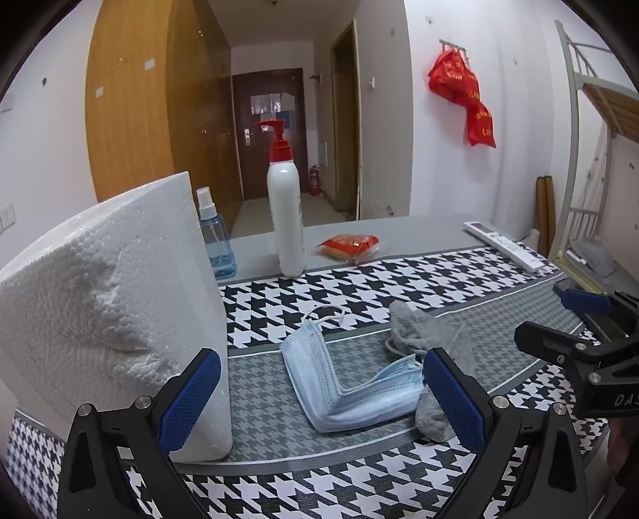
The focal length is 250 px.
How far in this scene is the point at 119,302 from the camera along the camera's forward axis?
6.6 cm

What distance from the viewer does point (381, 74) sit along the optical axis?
115.7 cm

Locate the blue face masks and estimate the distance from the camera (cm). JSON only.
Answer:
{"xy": [343, 411], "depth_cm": 13.9}

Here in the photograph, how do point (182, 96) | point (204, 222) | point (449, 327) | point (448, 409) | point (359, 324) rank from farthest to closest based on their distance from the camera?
point (182, 96) → point (204, 222) → point (359, 324) → point (449, 327) → point (448, 409)

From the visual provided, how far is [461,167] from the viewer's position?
3.970ft

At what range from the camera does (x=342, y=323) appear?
0.25 metres

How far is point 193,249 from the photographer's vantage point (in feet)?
0.58

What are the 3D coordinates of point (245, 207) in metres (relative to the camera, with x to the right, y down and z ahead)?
(-1.079, -0.988, 3.265)

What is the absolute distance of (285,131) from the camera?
3.15m

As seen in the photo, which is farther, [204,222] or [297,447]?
[204,222]

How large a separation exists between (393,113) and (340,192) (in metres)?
1.52

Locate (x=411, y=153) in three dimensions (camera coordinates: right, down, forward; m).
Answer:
(0.488, -0.676, 1.152)

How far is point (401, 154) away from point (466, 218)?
37.56 inches

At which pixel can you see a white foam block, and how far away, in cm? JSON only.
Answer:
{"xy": [116, 304], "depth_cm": 6.5}

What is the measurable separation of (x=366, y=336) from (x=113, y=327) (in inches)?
8.17

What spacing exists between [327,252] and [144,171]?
127.0cm

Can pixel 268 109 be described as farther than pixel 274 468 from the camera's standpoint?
Yes

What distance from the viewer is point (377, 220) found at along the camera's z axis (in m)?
0.48

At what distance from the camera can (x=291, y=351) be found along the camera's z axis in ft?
0.65
